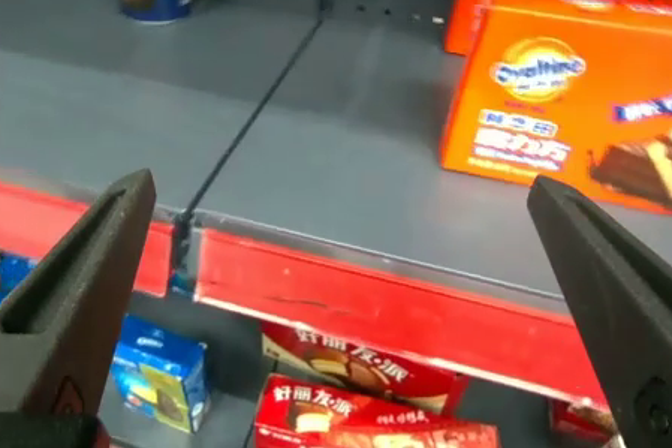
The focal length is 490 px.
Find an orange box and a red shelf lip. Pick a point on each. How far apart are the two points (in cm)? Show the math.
Orange box: at (623, 98), depth: about 25.0 cm
Red shelf lip: at (511, 343), depth: about 23.5 cm
Offset across the image: about 13.7 cm
Depth offset = 25.0 - 23.5 = 1.5 cm
Straight-line distance = sqrt(offset across the image^2 + depth offset^2) = sqrt(13.7^2 + 1.5^2) = 13.8 cm
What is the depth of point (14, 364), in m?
0.069
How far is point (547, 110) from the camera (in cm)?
26.4
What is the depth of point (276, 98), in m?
0.359
